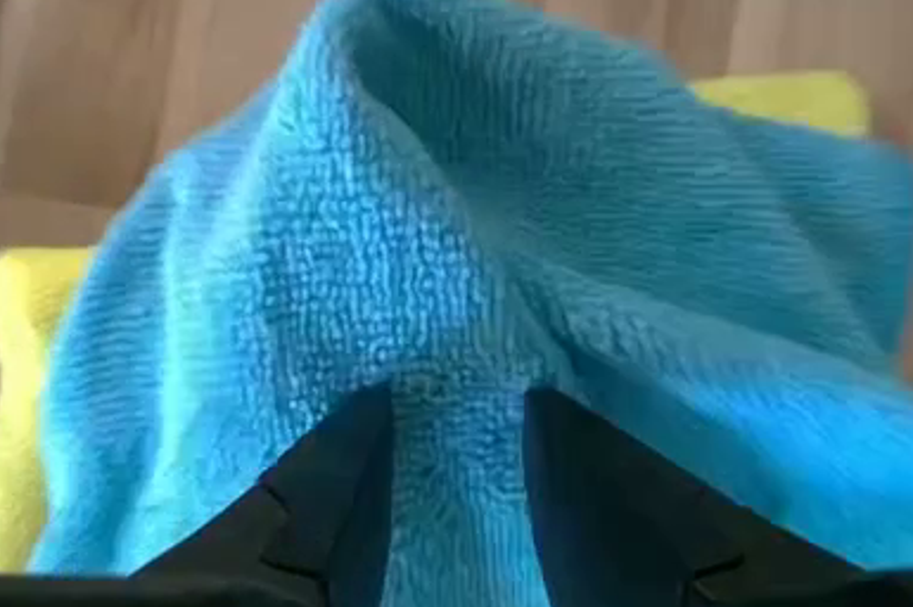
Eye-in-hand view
Operator: If every pixel's x were replaced by width minus x, which side would the yellow towel at (x=814, y=98) land on, right or left?
Options: left | right
Robot: left
Operator: If this photo were cut into a left photo and a right photo, which one, right or left, would the yellow towel at (x=814, y=98) mostly fit into?
Options: right | left
Robot: right
